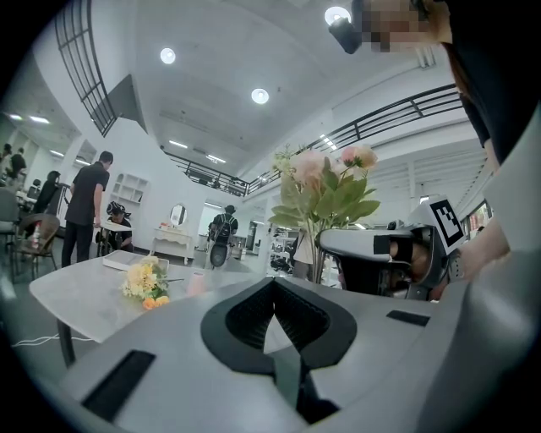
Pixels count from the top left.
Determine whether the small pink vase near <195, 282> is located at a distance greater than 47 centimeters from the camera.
no
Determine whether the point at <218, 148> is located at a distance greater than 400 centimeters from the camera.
yes
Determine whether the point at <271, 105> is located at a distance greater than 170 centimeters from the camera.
yes
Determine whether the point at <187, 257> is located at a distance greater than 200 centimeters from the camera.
yes
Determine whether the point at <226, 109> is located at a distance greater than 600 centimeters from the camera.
no
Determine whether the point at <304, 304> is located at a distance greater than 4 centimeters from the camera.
yes
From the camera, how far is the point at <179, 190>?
291 centimeters.
